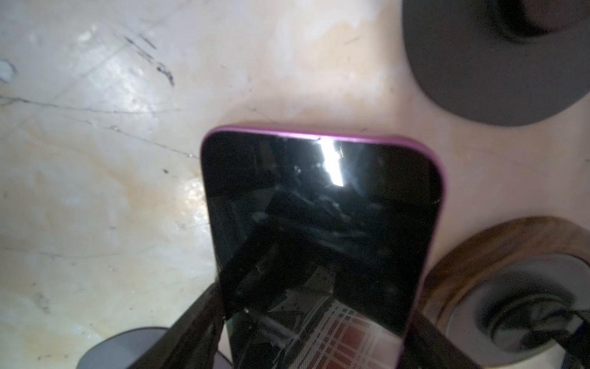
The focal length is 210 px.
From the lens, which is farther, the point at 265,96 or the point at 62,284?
the point at 62,284

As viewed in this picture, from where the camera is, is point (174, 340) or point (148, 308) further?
point (148, 308)

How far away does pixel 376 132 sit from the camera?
7.5cm

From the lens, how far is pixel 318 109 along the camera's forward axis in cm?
7.1

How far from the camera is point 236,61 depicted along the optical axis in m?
0.065

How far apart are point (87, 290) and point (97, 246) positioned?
0.081 feet

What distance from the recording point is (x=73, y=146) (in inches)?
2.78

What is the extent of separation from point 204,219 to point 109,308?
66 millimetres

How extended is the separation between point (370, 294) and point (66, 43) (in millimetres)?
116

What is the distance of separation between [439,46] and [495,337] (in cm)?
12.5

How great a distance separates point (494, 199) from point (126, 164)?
14.6 cm

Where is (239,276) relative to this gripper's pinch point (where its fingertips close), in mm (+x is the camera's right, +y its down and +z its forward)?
(-22, -16, -15)

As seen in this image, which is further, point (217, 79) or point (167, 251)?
point (167, 251)

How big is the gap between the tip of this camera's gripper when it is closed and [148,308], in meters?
0.071

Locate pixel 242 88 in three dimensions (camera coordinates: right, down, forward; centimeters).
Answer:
(-1.8, -2.8, 6.7)

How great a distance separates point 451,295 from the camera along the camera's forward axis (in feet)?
0.310

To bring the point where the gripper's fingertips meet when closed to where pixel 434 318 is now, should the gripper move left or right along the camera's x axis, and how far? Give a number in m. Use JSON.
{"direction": "right", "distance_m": 0.066}

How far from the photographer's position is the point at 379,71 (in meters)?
0.068

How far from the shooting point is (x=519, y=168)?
0.273 feet

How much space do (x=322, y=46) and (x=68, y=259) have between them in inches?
4.98

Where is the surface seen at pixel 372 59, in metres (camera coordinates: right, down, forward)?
(0.024, -0.036, 0.067)

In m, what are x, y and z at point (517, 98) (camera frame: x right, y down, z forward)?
(0.077, -0.027, 0.072)

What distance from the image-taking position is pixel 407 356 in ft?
0.227

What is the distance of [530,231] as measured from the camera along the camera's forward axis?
0.287 ft
